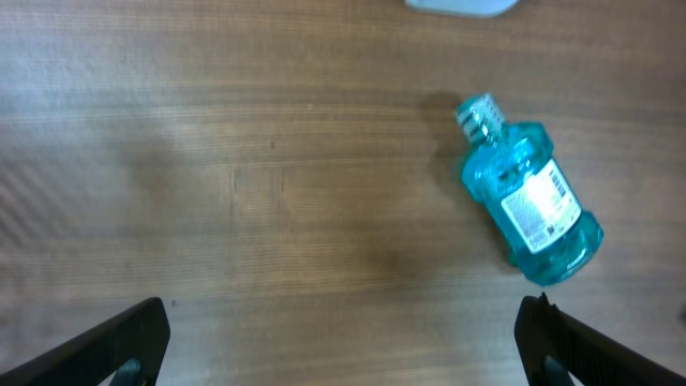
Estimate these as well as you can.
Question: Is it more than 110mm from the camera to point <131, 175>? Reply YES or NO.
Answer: YES

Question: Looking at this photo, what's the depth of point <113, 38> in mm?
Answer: 241mm from the camera.

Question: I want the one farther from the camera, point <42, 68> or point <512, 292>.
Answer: Point <512, 292> lies farther out.

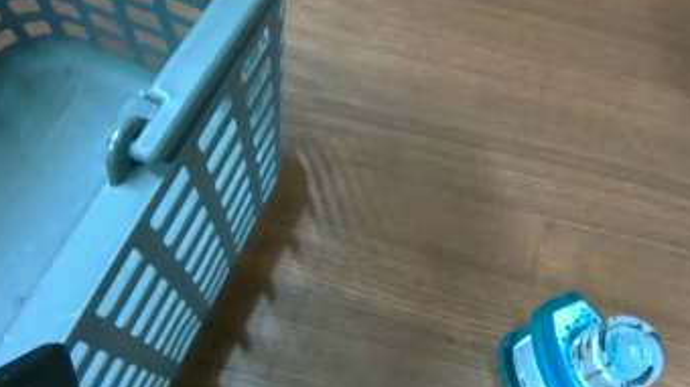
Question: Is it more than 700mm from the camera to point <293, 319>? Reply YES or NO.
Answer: NO

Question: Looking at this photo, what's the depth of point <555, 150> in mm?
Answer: 500mm from the camera.

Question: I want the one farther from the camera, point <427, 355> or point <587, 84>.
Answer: Point <587, 84> lies farther out.

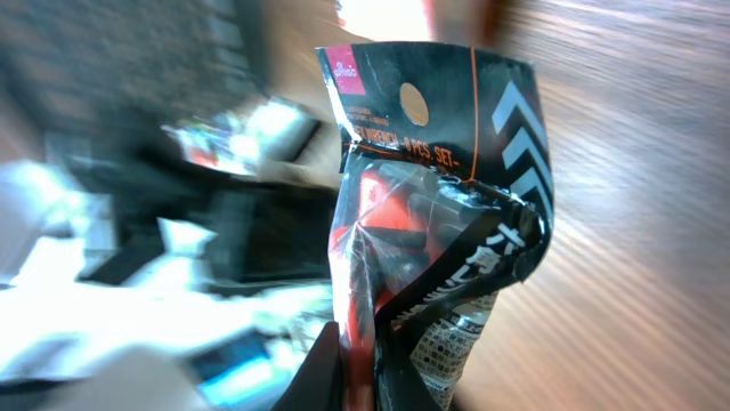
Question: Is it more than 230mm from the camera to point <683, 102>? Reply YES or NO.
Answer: NO

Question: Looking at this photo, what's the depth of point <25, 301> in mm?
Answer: 340mm from the camera.

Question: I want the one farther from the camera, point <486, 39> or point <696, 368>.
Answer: Point <486, 39> lies farther out.

